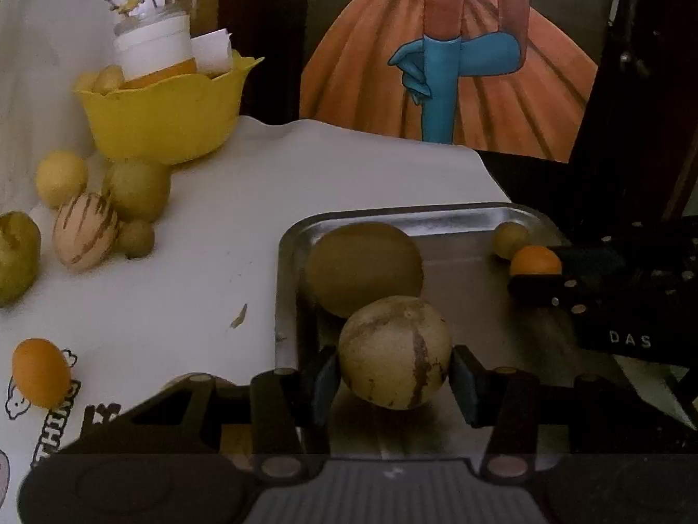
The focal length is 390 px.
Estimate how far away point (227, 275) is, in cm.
23.0
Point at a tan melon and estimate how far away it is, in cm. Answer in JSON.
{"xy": [86, 220], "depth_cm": 18.9}
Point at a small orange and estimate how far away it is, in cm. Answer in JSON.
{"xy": [534, 260], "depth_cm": 22.2}
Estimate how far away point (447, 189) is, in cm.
37.5
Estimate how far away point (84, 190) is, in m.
0.266
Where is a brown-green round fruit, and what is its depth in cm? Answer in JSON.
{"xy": [357, 265], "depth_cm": 19.2}
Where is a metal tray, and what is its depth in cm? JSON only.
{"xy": [464, 279], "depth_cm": 25.0}
